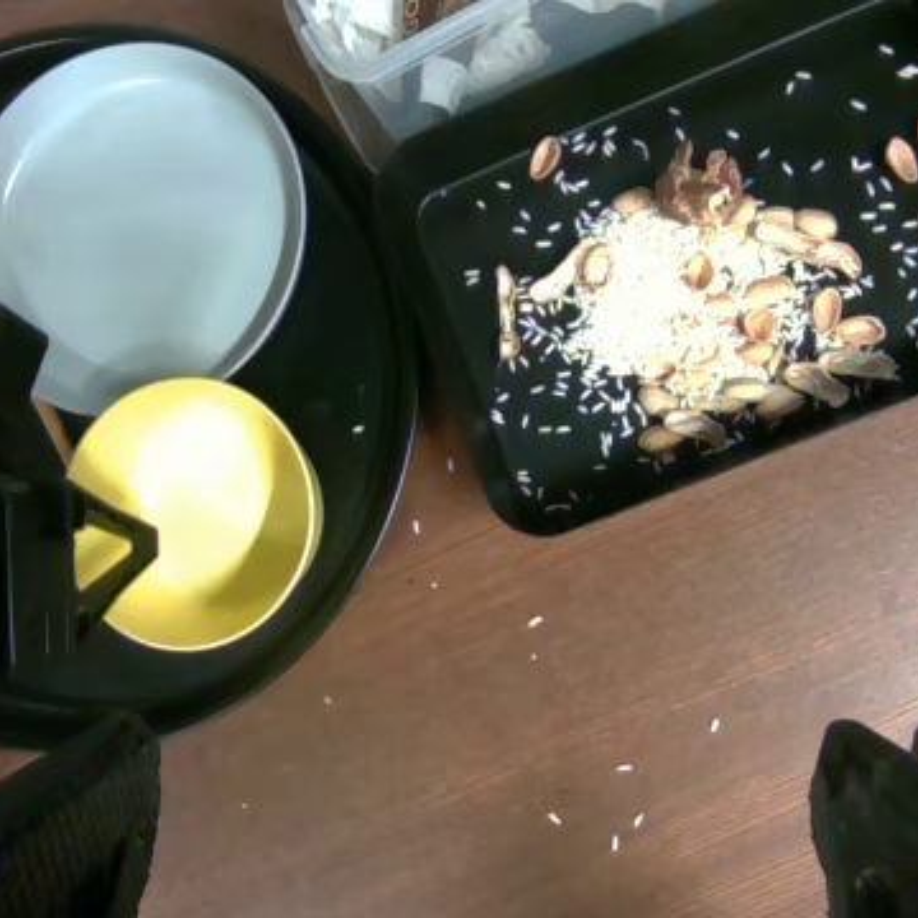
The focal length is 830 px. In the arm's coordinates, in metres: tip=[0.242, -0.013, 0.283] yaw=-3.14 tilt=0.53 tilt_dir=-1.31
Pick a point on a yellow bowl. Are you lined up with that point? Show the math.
Yellow bowl: pixel (189, 457)
Going straight down, the gripper lands at: (577, 583)
Offset right in the image ~ -0.181 m
Offset up in the image ~ 0.058 m
Image right, in the arm's axes = (cos(yaw), sin(yaw)) = (cos(-3.14), sin(-3.14)) = (-1.000, -0.002)
Image up, in the arm's axes = (-sin(yaw), cos(yaw)) = (0.002, -1.000)
Move = offset right * image right + offset up * image up = -0.181 * (-1.000, -0.002) + 0.058 * (0.002, -1.000) = (0.181, -0.058) m
Goal = tip + move = (0.242, -0.013) + (0.181, -0.058) = (0.423, -0.071) m
Length of the move = sqrt(0.181**2 + (-0.058)**2) = 0.190 m
Lined up (within 0.02 m)? 0.190 >= 0.02, so no
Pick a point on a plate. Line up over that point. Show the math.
Plate: pixel (133, 202)
Going straight down, the gripper lands at: (577, 583)
Offset right in the image ~ -0.226 m
Offset up in the image ~ 0.191 m
Image right, in the arm's axes = (cos(yaw), sin(yaw)) = (cos(-3.14), sin(-3.14)) = (-1.000, -0.002)
Image up, in the arm's axes = (-sin(yaw), cos(yaw)) = (0.002, -1.000)
Move = offset right * image right + offset up * image up = -0.226 * (-1.000, -0.002) + 0.191 * (0.002, -1.000) = (0.226, -0.191) m
Goal = tip + move = (0.242, -0.013) + (0.226, -0.191) = (0.468, -0.204) m
Length of the move = sqrt(0.226**2 + (-0.191)**2) = 0.296 m
Lined up before moving (within 0.02 m)? 0.296 >= 0.02, so no
